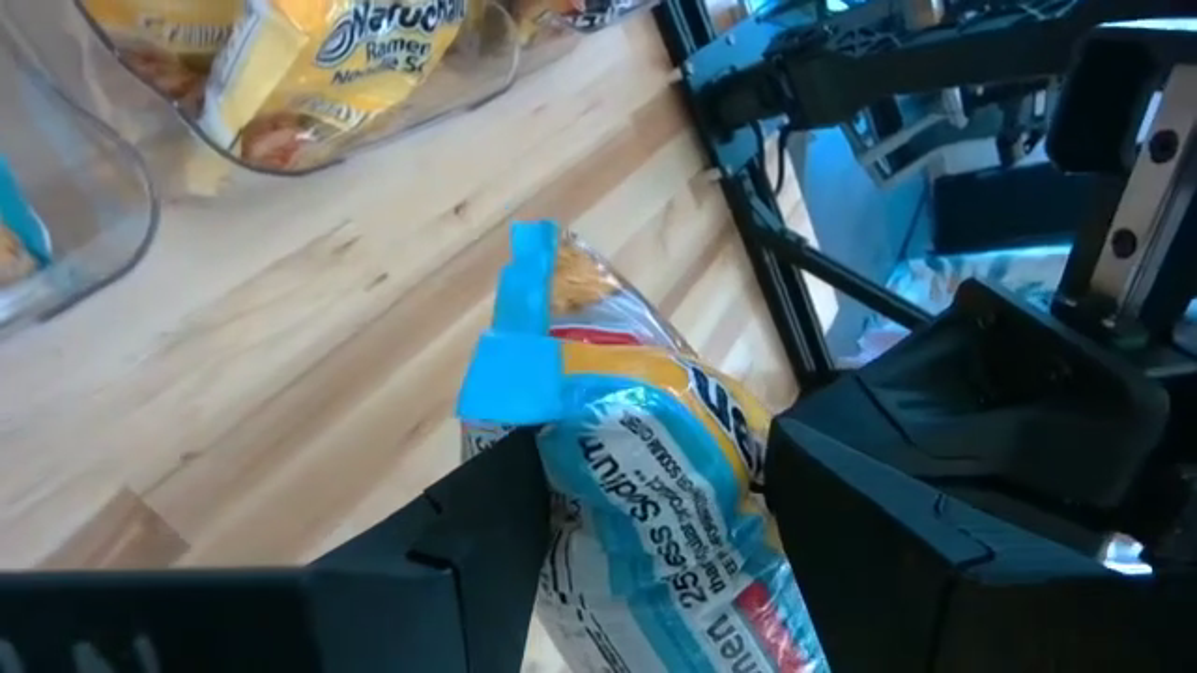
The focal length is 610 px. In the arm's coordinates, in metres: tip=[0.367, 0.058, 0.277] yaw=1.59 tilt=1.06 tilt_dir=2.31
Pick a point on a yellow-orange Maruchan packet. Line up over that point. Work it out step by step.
Yellow-orange Maruchan packet: pixel (326, 62)
Spot straight below the gripper: (660, 447)
Gap right in the image ≈ -0.003 m
Gap up in the image ≈ 0.157 m
Image right, in the arm's axes = (cos(yaw), sin(yaw)) = (cos(1.59), sin(1.59)) = (-0.019, 1.000)
Image up, in the arm's axes = (-sin(yaw), cos(yaw)) = (-1.000, -0.019)
Move = gap right · image right + gap up · image up = -0.003 · (-0.019, 1.000) + 0.157 · (-1.000, -0.019) = (-0.157, -0.006) m
New position = tip + move = (0.367, 0.058) + (-0.157, -0.006) = (0.210, 0.052) m
Distance to move = √((-0.157)² + (-0.006)²) = 0.157 m
Already lined up (within 0.02 m)? 0.157 ≥ 0.02, so no
